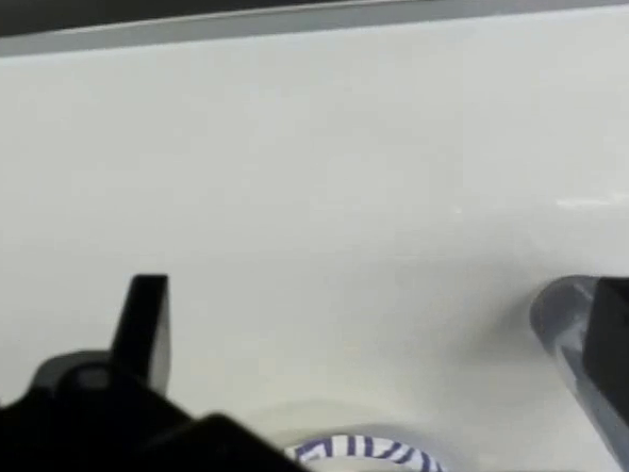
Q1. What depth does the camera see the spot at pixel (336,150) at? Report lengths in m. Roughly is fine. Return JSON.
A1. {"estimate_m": 0.39}

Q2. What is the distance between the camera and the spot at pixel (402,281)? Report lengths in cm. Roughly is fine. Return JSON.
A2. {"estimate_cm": 43}

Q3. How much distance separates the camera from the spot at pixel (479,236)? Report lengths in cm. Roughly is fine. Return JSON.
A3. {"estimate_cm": 43}

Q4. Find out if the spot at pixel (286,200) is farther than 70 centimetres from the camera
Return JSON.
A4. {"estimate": false}

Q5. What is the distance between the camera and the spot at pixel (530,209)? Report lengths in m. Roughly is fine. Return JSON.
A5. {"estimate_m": 0.42}

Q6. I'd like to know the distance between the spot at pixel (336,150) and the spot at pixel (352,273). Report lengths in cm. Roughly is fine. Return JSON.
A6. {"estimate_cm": 7}

